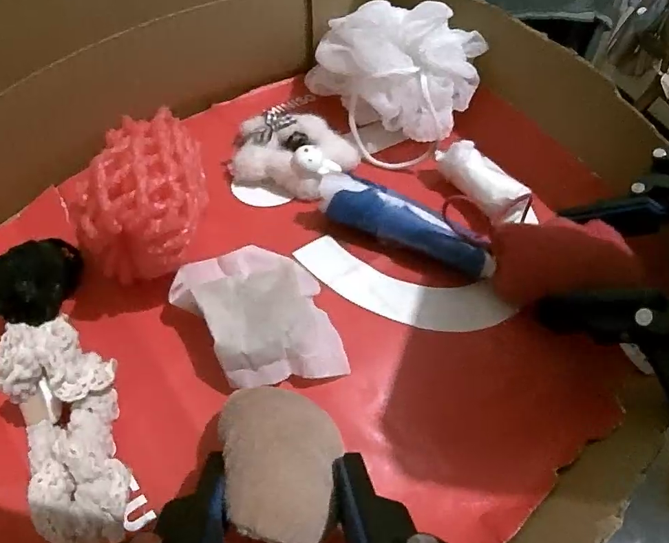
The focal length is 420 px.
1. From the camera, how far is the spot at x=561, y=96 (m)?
about 0.20 m
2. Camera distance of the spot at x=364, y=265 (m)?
about 0.17 m
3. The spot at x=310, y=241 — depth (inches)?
about 7 in
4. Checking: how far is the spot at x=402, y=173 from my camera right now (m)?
about 0.21 m
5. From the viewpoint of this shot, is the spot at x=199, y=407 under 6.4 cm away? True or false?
false
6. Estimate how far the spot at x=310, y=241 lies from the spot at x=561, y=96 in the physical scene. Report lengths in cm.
about 17 cm
